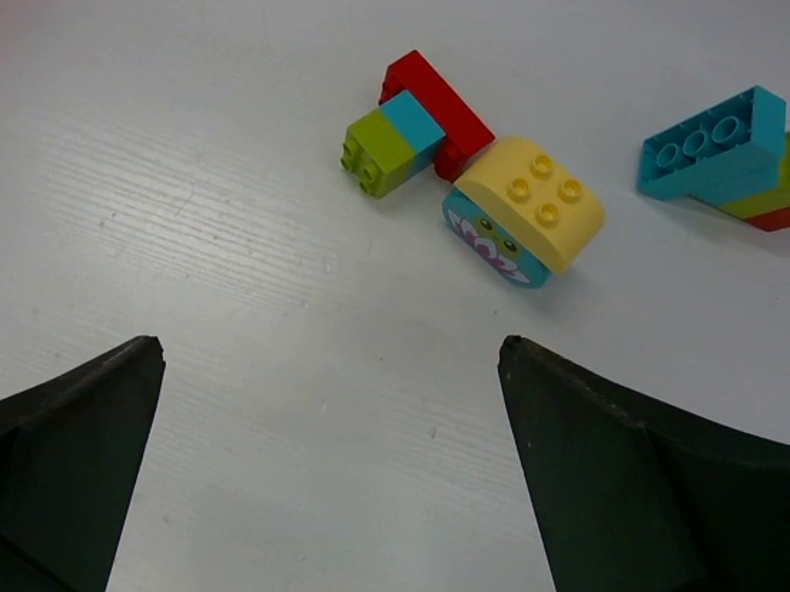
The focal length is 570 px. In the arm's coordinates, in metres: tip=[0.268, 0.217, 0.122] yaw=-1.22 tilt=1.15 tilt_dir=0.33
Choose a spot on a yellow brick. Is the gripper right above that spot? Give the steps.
Yellow brick: pixel (547, 209)
Where the gripper would land: (316, 390)
Gap right in the image ≈ 0.096 m
Gap up in the image ≈ 0.069 m
Image right, in the arm's axes = (cos(yaw), sin(yaw)) = (cos(-1.22), sin(-1.22)) = (0.344, -0.939)
Image up, in the arm's axes = (-sin(yaw), cos(yaw)) = (0.939, 0.344)
Move = gap right × image right + gap up × image up = 0.096 × (0.344, -0.939) + 0.069 × (0.939, 0.344) = (0.098, -0.066) m
New position = tip + move = (0.268, 0.217) + (0.098, -0.066) = (0.366, 0.151) m
Distance to move = √(0.098² + (-0.066)²) = 0.118 m
Lined up (within 0.02 m)? 0.118 ≥ 0.02, so no
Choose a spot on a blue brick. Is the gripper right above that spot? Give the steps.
Blue brick: pixel (724, 152)
Where the gripper would land: (316, 390)
Gap right in the image ≈ 0.185 m
Gap up in the image ≈ 0.103 m
Image right, in the arm's axes = (cos(yaw), sin(yaw)) = (cos(-1.22), sin(-1.22)) = (0.344, -0.939)
Image up, in the arm's axes = (-sin(yaw), cos(yaw)) = (0.939, 0.344)
Move = gap right × image right + gap up × image up = 0.185 × (0.344, -0.939) + 0.103 × (0.939, 0.344) = (0.160, -0.138) m
New position = tip + move = (0.268, 0.217) + (0.160, -0.138) = (0.428, 0.079) m
Distance to move = √(0.160² + (-0.138)²) = 0.211 m
Lined up (within 0.02 m)? 0.211 ≥ 0.02, so no
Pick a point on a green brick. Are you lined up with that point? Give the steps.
Green brick: pixel (378, 155)
Where the gripper would land: (316, 390)
Gap right in the image ≈ 0.027 m
Gap up in the image ≈ 0.107 m
Image right, in the arm's axes = (cos(yaw), sin(yaw)) = (cos(-1.22), sin(-1.22)) = (0.344, -0.939)
Image up, in the arm's axes = (-sin(yaw), cos(yaw)) = (0.939, 0.344)
Move = gap right × image right + gap up × image up = 0.027 × (0.344, -0.939) + 0.107 × (0.939, 0.344) = (0.110, 0.011) m
New position = tip + move = (0.268, 0.217) + (0.110, 0.011) = (0.378, 0.228) m
Distance to move = √(0.110² + 0.011²) = 0.111 m
Lined up (within 0.02 m)? 0.111 ≥ 0.02, so no
